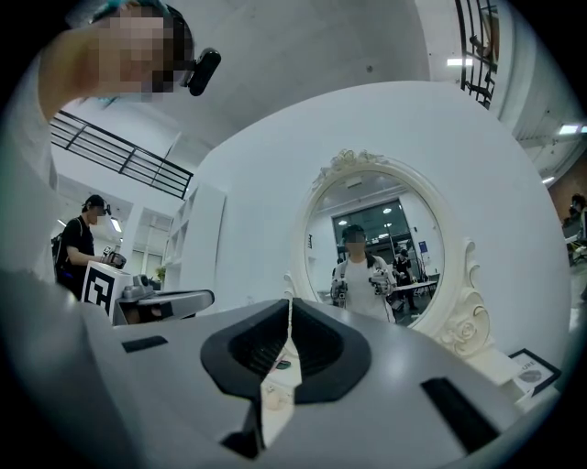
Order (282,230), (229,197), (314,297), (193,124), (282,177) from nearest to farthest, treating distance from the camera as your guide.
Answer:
(314,297), (282,230), (282,177), (229,197), (193,124)

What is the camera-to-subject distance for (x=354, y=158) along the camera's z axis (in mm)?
464

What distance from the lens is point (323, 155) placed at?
0.62 metres

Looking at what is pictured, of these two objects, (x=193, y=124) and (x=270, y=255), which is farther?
(x=193, y=124)

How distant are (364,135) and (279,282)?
2.472ft

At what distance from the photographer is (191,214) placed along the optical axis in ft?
2.89

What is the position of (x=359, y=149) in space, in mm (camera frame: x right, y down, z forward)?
(252, -315, 463)

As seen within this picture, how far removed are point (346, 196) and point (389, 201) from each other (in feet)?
0.53

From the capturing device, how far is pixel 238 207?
0.95 metres

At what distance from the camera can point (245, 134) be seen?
4.908ft

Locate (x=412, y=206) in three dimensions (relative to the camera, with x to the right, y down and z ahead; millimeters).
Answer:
(391, -82, 374)

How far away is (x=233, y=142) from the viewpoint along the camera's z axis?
1.69 meters

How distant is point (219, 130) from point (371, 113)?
4736 millimetres

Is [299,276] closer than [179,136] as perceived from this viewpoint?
Yes

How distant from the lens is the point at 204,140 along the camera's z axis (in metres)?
3.52

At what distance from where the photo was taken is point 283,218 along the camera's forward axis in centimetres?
65.7

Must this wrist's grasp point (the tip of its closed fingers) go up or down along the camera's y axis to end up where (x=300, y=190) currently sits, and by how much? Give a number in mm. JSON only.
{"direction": "up", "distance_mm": 245}

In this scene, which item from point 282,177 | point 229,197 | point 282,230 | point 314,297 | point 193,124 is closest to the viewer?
point 314,297

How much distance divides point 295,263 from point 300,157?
0.58m

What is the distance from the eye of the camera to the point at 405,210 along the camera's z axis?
1.277ft

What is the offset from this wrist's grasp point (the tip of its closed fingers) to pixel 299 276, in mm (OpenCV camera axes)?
(27, 108, 376)

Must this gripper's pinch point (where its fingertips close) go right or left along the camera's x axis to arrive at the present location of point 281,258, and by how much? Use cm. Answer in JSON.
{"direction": "left", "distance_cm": 4.9}

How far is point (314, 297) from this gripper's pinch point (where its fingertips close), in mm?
397

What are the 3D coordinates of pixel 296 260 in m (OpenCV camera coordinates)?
(0.010, 0.110, 0.511)

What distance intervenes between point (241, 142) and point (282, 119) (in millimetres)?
676

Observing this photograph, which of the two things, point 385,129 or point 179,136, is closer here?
point 385,129

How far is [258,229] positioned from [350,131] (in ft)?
2.28
